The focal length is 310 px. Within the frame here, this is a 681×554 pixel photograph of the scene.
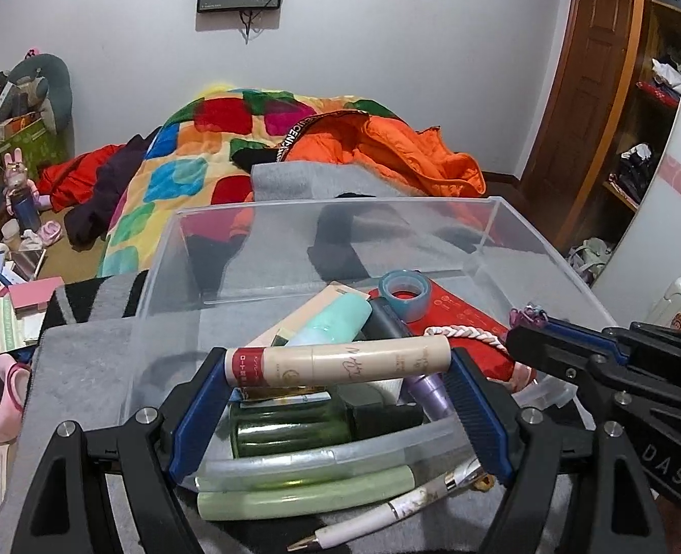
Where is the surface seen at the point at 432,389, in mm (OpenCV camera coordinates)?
(52, 64, 163)

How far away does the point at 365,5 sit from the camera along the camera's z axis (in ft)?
3.738

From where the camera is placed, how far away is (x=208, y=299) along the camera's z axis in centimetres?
22.2

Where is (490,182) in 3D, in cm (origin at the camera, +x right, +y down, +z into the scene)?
(117.2, -72.7, 215.6)

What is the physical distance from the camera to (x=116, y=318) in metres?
0.201

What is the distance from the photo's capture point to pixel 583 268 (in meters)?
1.133

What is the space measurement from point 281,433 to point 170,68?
1702mm

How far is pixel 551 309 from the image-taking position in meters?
0.188

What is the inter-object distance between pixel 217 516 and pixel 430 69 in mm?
1981

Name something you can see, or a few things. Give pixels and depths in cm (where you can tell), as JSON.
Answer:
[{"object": "orange jacket", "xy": [417, 153], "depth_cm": 46.0}, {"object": "red band", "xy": [250, 367]}, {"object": "pale green tube", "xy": [305, 497], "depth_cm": 11.8}, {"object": "colourful quilt", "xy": [217, 143], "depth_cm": 62.0}, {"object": "mint tube", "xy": [336, 319], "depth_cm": 16.7}, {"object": "green bottle", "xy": [288, 429], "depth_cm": 12.5}]

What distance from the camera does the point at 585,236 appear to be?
1213mm

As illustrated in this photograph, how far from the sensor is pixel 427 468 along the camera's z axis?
144 mm

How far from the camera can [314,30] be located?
3.946ft

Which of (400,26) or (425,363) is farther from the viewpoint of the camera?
(400,26)

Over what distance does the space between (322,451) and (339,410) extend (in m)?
0.049

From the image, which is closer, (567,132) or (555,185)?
(567,132)

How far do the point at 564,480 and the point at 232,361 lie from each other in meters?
0.209

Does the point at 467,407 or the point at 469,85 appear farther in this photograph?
the point at 469,85
